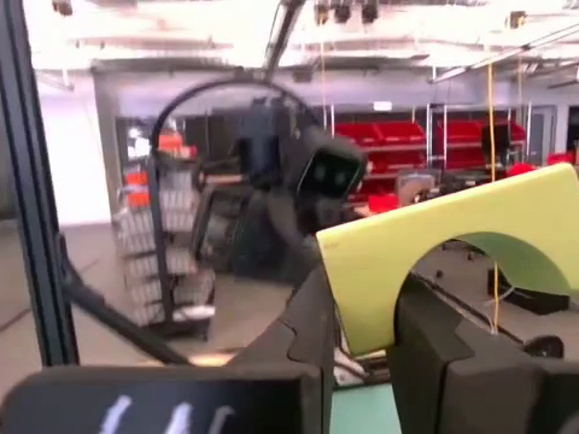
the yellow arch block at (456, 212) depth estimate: 85 millimetres.
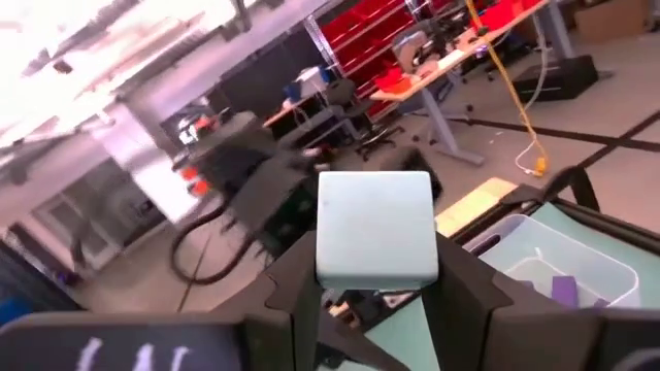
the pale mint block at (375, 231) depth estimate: 84 millimetres.
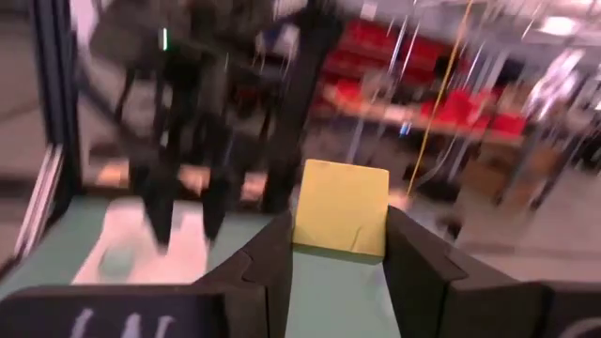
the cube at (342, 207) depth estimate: 98 millimetres.
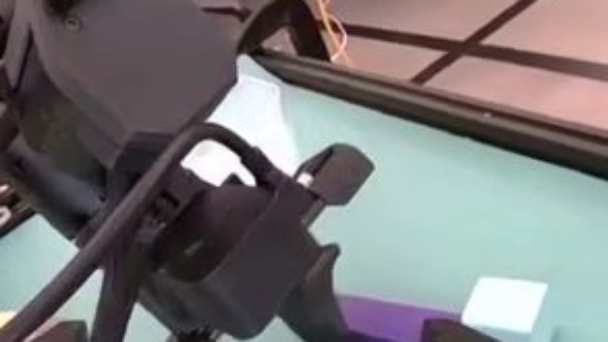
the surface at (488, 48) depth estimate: 2260 millimetres.
